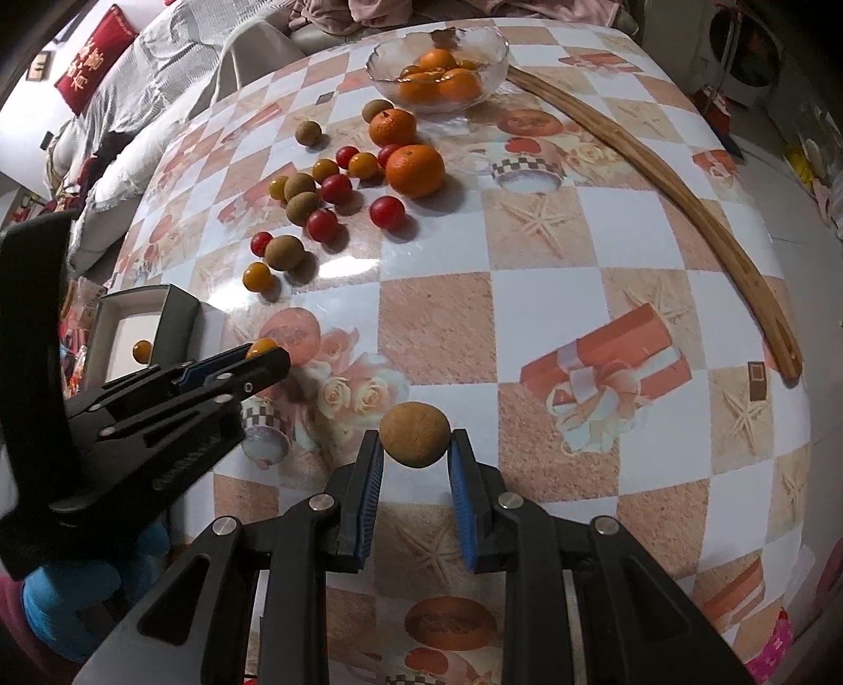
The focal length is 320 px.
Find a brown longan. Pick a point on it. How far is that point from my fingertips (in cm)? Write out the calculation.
Where the fingertips would meet: pixel (416, 449), depth ≈ 12.9 cm
Brown longan: pixel (415, 432), depth ≈ 10.5 cm
Ahead = object depth − fingertip depth = 10.5 − 12.9 = -2.4 cm
Right of the fingertips ≈ 0.0 cm
Down from the fingertips ≈ -1.2 cm
Straight-line distance = √(ahead² + right² + down²) = √((-2.4)² + 0.0² + (-1.2)²) = 2.7 cm
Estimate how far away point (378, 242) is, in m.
0.20
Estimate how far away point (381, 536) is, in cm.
16.0
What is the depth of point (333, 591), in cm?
15.8
